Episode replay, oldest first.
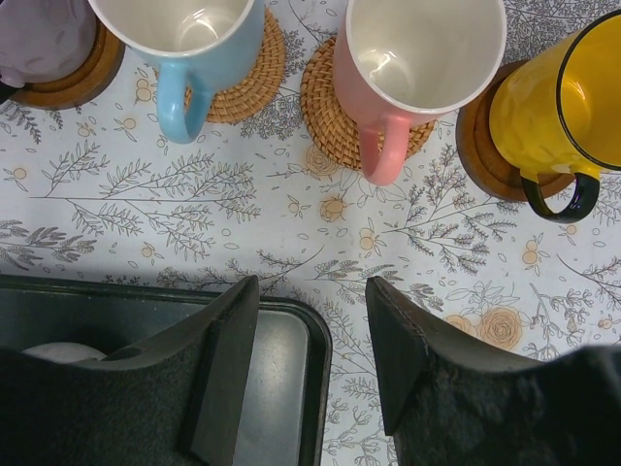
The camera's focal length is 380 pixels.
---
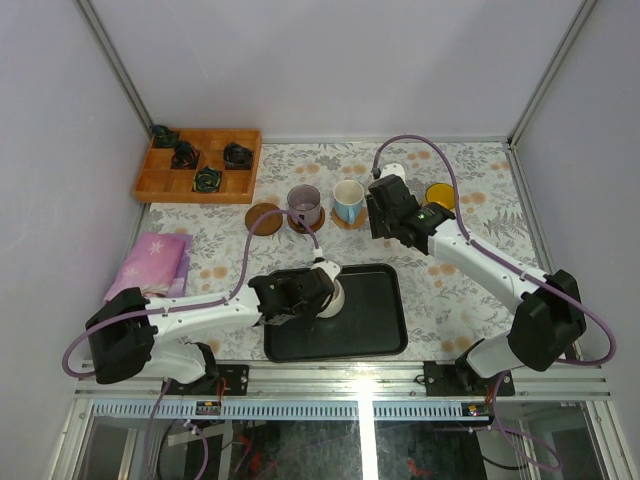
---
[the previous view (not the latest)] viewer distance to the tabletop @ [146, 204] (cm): 28.5
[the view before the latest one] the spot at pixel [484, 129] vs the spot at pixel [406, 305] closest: spot at pixel [406, 305]
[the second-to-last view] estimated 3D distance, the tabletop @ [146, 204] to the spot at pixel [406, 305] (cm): 23.7
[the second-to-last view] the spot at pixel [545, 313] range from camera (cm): 31.8
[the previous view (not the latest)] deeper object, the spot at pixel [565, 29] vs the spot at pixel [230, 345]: spot at pixel [565, 29]
